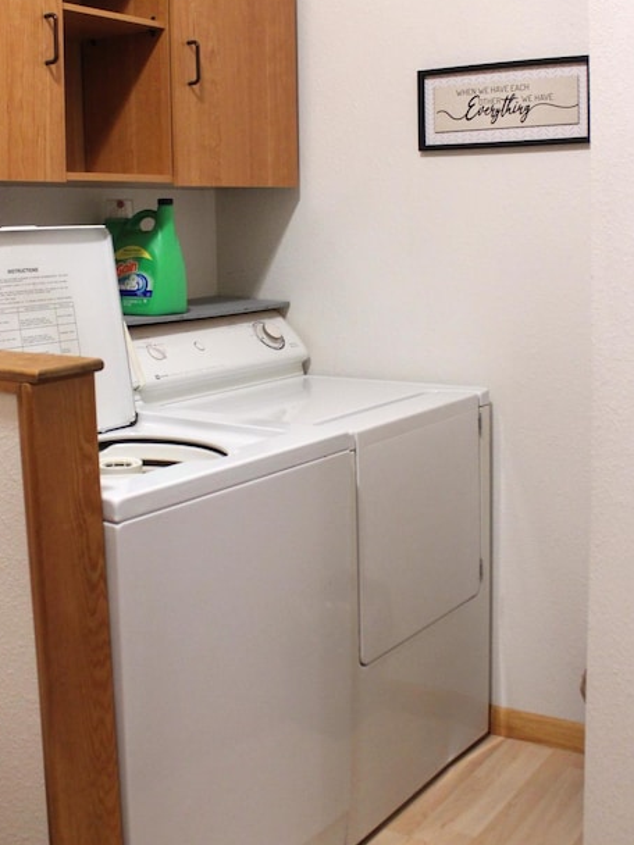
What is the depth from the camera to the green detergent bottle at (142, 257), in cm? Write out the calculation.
Opposite edges: (158, 198), (180, 315)
Actual span across the line of sight ≈ 28.3 cm
Apparent span = √((180 - 158)² + (315 - 198)²) = 119 px
Focal length ≈ 1150 px
Distance = focal length × actual span / apparent span = 1150 × 28.3 / 119 = 273.5 cm
